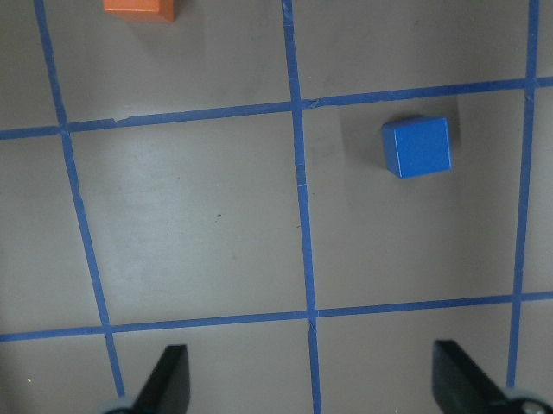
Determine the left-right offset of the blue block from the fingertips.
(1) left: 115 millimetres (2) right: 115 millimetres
(2) right: 115 millimetres
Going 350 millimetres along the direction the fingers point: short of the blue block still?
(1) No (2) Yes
(1) No
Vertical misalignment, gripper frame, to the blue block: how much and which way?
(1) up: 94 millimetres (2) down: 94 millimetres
(1) up: 94 millimetres
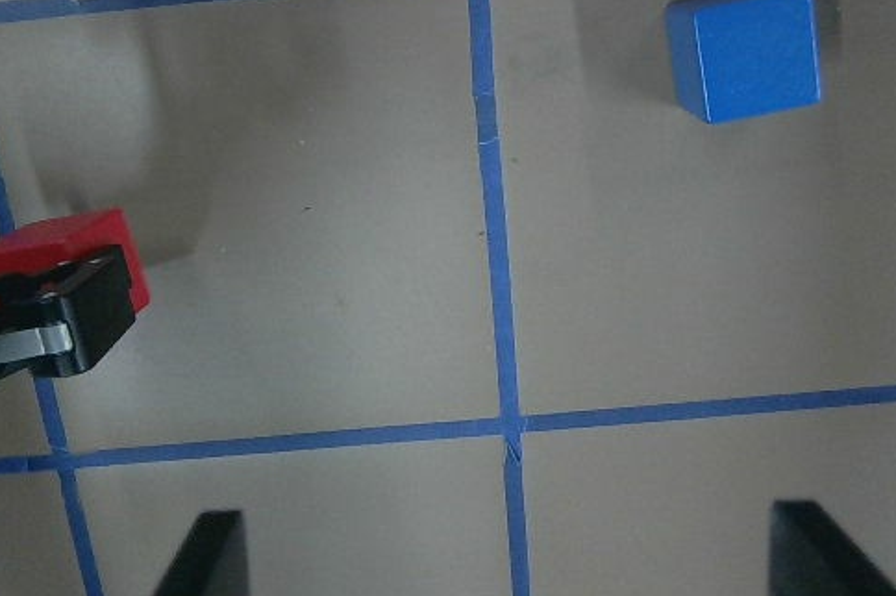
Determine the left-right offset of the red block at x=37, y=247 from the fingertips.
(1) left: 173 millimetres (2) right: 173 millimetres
(1) left: 173 millimetres
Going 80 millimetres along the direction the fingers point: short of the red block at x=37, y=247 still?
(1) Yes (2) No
(1) Yes
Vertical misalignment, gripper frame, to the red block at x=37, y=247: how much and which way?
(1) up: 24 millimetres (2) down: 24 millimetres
(1) up: 24 millimetres
